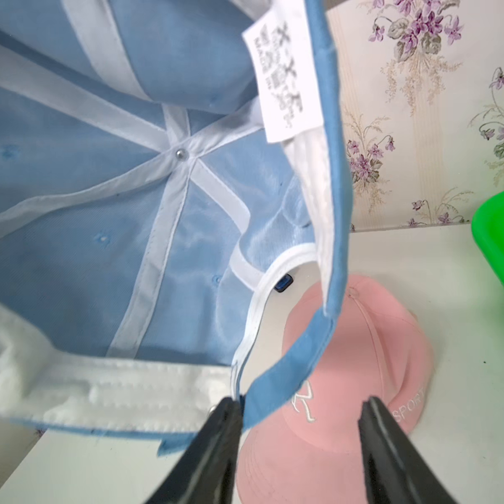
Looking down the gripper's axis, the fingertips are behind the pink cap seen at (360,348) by 149 millimeters.
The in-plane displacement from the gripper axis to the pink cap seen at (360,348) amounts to 64 millimeters right and 120 millimeters down.
